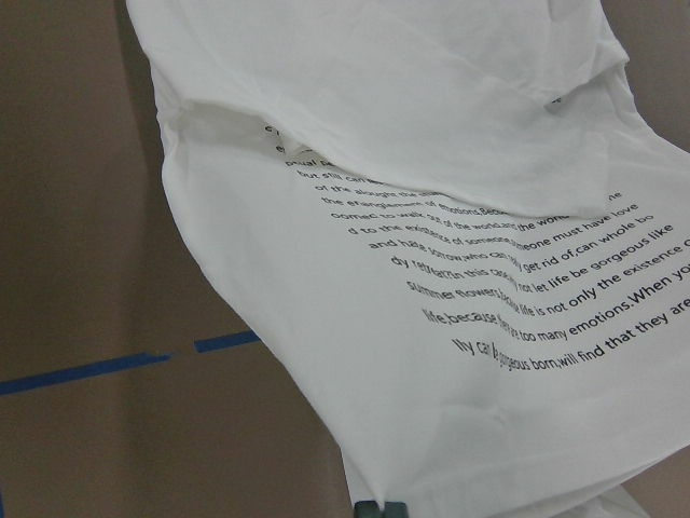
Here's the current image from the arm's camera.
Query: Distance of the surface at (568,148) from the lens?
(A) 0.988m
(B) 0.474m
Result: (B)
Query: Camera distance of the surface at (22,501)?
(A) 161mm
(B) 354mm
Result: (B)
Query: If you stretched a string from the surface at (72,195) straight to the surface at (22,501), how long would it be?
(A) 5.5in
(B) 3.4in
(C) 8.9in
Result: (C)
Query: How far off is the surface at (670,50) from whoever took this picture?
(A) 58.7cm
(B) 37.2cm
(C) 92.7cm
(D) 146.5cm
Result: (A)
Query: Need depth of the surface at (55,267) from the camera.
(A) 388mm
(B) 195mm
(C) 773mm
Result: (A)
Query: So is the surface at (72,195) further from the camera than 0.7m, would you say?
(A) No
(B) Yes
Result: (A)
